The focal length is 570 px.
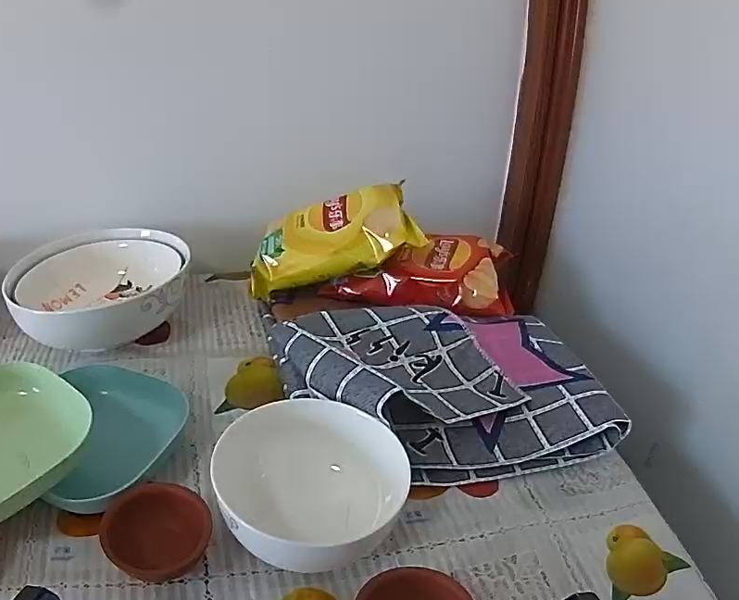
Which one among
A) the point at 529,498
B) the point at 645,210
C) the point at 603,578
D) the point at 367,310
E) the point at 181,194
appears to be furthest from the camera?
the point at 181,194

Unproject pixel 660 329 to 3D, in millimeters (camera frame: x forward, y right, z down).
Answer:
(567, 317, 16)

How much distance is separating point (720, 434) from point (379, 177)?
49.2 cm

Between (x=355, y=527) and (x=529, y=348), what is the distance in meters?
0.246

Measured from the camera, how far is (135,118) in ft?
1.925

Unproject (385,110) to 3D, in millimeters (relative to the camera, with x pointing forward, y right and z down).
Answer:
(678, 23, -235)

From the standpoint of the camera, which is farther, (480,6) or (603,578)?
(480,6)

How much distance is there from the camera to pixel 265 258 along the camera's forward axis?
579 mm

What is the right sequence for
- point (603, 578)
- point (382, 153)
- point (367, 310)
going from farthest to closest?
point (382, 153), point (367, 310), point (603, 578)

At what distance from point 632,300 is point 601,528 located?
310 millimetres

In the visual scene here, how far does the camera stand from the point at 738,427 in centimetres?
46.0

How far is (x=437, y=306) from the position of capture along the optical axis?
579 mm

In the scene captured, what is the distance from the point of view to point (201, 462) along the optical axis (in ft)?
1.302

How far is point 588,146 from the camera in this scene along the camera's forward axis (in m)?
0.660

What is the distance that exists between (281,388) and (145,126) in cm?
34.8

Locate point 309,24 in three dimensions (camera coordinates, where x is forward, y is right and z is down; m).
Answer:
(0.603, -0.059, -0.322)

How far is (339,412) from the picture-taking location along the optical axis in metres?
0.380

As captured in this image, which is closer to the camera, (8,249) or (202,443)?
(202,443)

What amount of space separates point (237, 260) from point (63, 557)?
452 mm

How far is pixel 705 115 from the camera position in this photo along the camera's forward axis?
0.482 m

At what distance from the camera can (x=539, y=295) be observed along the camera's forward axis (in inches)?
30.90

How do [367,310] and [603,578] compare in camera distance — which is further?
[367,310]

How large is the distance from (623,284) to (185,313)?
1.609ft
